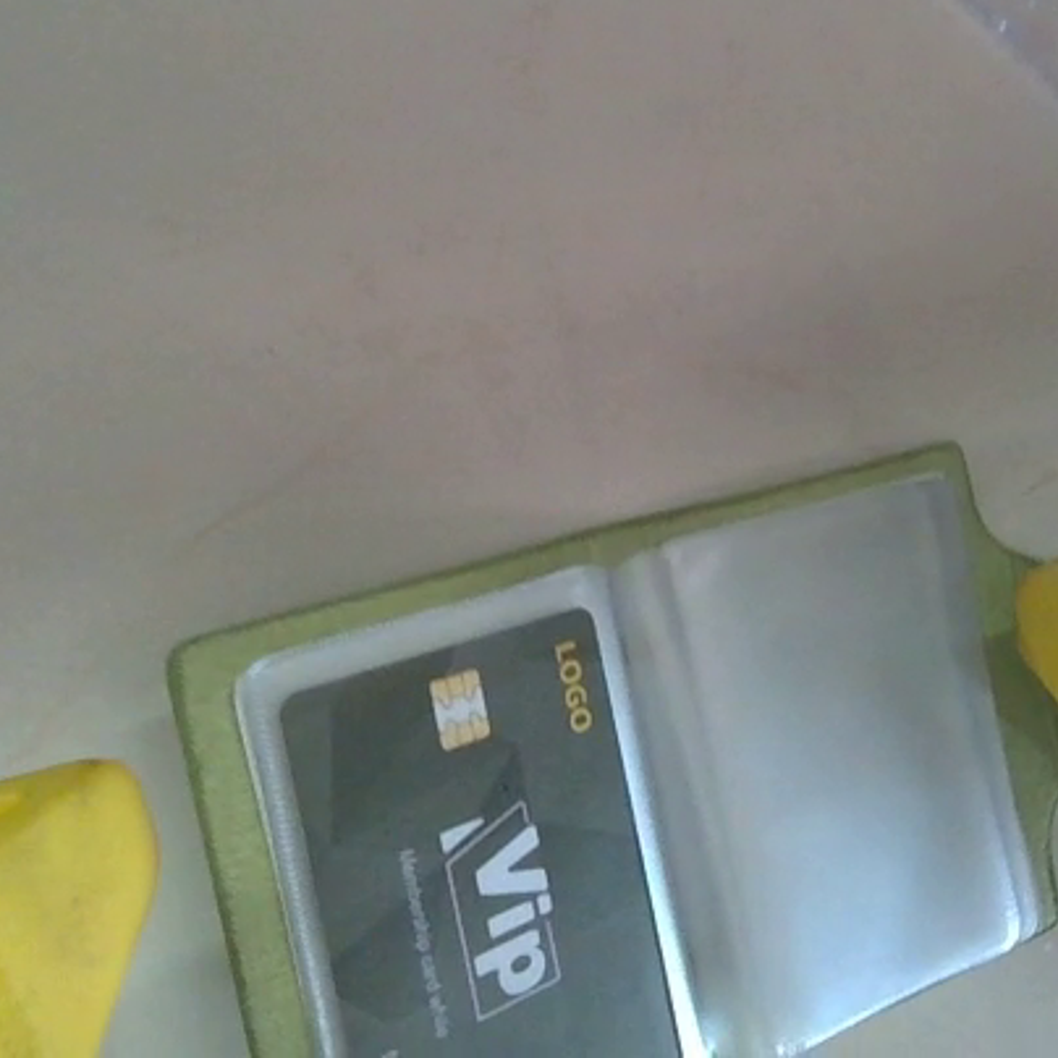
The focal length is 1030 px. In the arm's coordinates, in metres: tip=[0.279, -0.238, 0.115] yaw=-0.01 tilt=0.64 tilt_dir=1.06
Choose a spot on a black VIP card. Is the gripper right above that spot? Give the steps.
Black VIP card: pixel (462, 781)
Going straight down, the gripper lands at: (498, 689)
Gap right in the picture ≈ -0.006 m
Gap up in the picture ≈ -0.014 m
Picture right, in the arm's axes = (cos(yaw), sin(yaw)) = (cos(-0.01), sin(-0.01)) = (1.000, -0.010)
Picture up, in the arm's axes = (-sin(yaw), cos(yaw)) = (0.010, 1.000)
Move = gap right × picture right + gap up × picture up = -0.006 × (1.000, -0.010) + (-0.014) × (0.010, 1.000) = (-0.006, -0.014) m
New position = tip + move = (0.279, -0.238) + (-0.006, -0.014) = (0.273, -0.252) m
Length of the move = √((-0.006)² + (-0.014)²) = 0.015 m
Lined up (within 0.02 m)? 0.015 < 0.02, so yes
